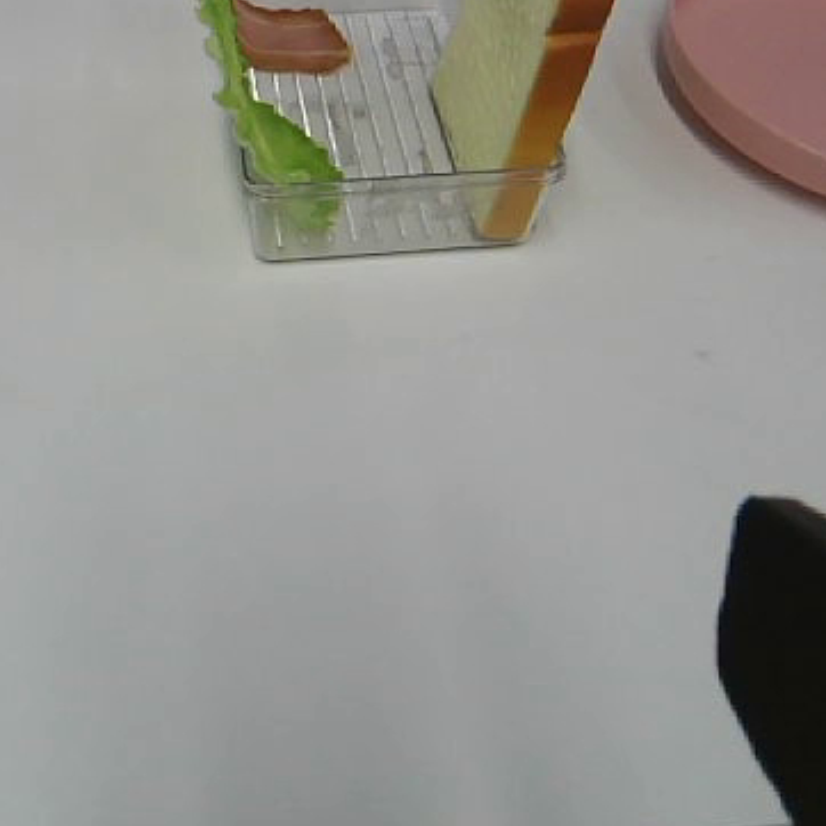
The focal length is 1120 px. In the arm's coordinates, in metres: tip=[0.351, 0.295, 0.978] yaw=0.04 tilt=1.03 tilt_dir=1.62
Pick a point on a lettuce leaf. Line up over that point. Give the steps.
Lettuce leaf: pixel (252, 133)
Spot straight below the gripper: below the image
Error right in the image ≈ -0.006 m
Error up in the image ≈ 0.293 m
Image right, in the arm's axes = (cos(yaw), sin(yaw)) = (cos(0.04), sin(0.04)) = (0.999, 0.040)
Image up, in the arm's axes = (-sin(yaw), cos(yaw)) = (-0.040, 0.999)
Move = error right * image right + error up * image up = -0.006 * (0.999, 0.040) + 0.293 * (-0.040, 0.999) = (-0.018, 0.292) m
Goal = tip + move = (0.351, 0.295) + (-0.018, 0.292) = (0.333, 0.587) m
Distance to move = sqrt((-0.018)^2 + 0.292^2) = 0.293 m
Lined up to begin with (within 0.02 m)? 0.293 >= 0.02, so no
